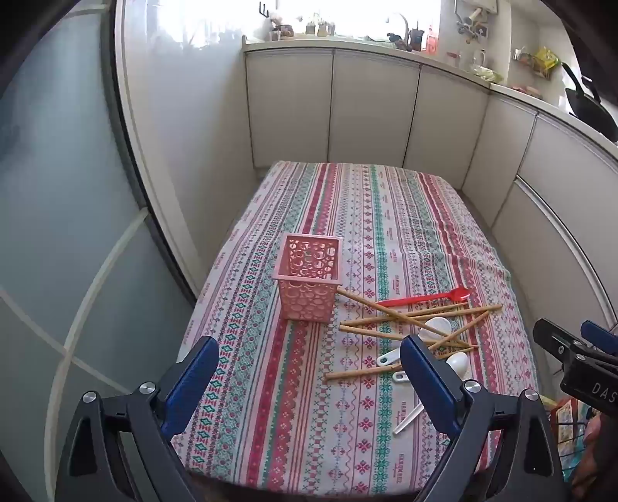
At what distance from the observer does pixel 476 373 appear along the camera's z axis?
27.5 cm

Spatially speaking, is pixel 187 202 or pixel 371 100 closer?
pixel 187 202

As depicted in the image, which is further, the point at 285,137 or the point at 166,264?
the point at 285,137

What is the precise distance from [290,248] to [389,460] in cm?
30.7

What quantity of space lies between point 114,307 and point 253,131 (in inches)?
43.07

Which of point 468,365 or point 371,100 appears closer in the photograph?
point 468,365

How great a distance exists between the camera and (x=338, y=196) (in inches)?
22.26

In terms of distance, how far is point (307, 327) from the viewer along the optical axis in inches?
13.05

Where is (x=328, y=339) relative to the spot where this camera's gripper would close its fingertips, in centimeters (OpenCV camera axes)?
(2.5, 5.9, 19.1)

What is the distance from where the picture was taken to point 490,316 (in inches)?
13.35

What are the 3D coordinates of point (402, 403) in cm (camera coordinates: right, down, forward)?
(11.9, 17.1, 25.8)

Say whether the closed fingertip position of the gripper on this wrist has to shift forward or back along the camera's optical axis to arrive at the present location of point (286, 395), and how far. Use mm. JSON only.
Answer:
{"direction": "forward", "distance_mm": 136}

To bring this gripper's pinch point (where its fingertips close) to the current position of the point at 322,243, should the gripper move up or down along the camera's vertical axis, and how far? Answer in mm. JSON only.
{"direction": "up", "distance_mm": 71}

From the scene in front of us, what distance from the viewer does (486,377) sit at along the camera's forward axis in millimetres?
269

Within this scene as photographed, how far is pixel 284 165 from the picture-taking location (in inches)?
26.75

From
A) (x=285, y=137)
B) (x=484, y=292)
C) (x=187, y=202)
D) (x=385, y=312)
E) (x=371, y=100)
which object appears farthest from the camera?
(x=285, y=137)

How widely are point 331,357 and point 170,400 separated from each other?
26.1 centimetres

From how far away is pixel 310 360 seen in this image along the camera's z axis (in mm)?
300

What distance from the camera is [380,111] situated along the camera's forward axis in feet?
2.968

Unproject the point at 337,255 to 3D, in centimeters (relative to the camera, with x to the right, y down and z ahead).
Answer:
(3.3, -1.9, 28.8)

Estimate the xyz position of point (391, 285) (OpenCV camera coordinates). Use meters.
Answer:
(0.135, 0.024, 0.383)

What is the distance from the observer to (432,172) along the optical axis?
1.107 metres

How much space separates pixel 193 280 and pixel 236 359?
0.877ft

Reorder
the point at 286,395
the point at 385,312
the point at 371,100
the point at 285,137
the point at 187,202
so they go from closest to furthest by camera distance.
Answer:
the point at 286,395
the point at 385,312
the point at 187,202
the point at 371,100
the point at 285,137

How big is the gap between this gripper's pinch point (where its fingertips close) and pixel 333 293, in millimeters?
149

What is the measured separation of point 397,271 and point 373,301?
83mm

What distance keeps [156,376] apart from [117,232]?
289mm
